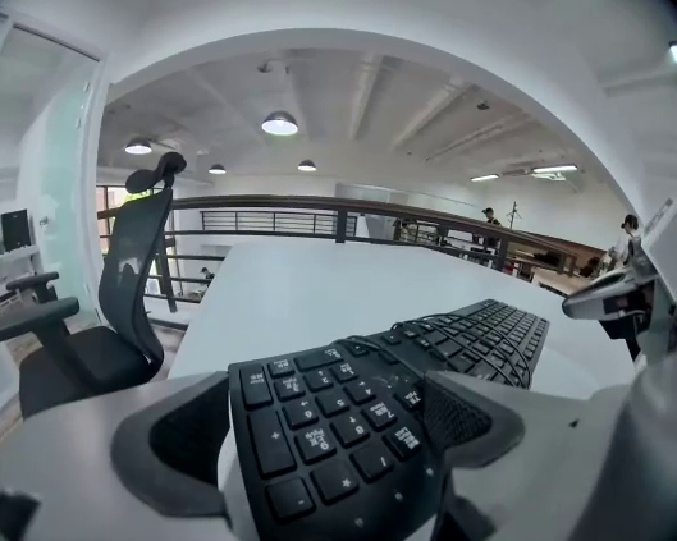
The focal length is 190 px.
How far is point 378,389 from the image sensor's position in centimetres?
9.4

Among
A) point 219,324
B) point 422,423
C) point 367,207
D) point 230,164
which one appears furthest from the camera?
point 230,164

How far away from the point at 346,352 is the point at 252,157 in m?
6.514

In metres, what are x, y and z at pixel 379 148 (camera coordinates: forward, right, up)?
(4.996, 1.165, 3.450)

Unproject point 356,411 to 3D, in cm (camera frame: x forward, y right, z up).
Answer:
(8.4, 1.0, -7.1)

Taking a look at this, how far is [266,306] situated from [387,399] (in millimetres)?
202

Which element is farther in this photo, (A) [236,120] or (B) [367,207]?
(A) [236,120]

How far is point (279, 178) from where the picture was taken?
224.06 inches

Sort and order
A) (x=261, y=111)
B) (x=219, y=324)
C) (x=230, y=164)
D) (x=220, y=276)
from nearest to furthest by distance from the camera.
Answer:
1. (x=219, y=324)
2. (x=220, y=276)
3. (x=261, y=111)
4. (x=230, y=164)

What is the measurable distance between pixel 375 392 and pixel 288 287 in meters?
0.258

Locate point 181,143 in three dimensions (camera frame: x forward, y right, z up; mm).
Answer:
(3208, -3491, 2938)

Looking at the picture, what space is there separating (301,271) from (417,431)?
0.377 m

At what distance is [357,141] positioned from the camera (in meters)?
4.855

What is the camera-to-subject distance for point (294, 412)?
0.091 m

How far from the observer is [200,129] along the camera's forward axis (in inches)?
137.07

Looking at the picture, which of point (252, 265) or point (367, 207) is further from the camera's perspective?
point (367, 207)

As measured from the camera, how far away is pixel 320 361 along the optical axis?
0.114 metres

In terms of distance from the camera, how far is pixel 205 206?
1073 millimetres

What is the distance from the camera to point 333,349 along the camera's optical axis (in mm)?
128

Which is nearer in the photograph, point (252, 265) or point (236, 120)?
point (252, 265)

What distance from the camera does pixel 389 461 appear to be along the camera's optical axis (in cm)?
6.4

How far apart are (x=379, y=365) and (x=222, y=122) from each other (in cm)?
559.0

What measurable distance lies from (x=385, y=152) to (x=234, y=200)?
209.69 inches
